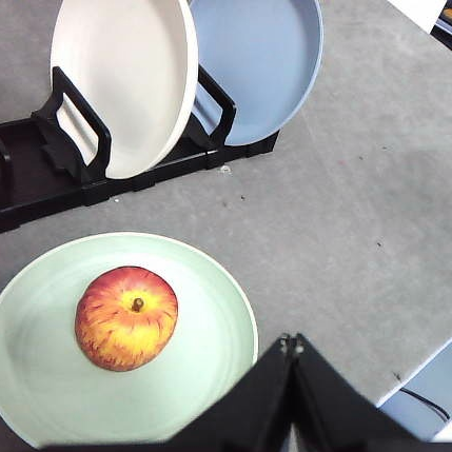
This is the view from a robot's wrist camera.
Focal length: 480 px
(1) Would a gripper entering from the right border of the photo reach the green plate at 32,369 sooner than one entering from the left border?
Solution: no
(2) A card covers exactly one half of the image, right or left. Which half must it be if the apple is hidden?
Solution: left
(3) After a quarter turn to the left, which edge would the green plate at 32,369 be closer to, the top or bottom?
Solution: bottom
